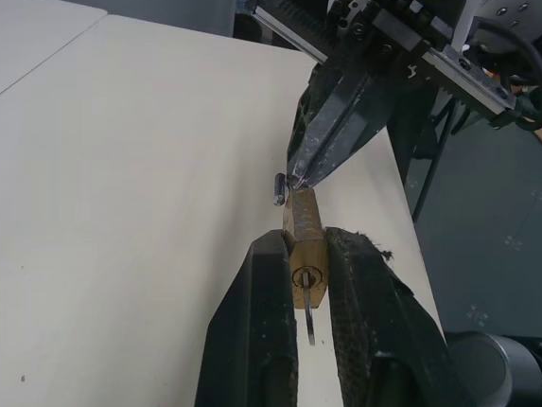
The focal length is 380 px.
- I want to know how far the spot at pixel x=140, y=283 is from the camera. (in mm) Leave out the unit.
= 218
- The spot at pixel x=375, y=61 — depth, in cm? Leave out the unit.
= 13.5
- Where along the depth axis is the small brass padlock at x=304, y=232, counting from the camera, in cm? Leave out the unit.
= 9.7
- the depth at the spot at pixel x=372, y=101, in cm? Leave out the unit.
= 13.2
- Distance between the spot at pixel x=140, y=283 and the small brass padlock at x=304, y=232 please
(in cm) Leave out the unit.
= 15.3
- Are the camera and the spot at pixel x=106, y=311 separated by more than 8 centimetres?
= Yes.
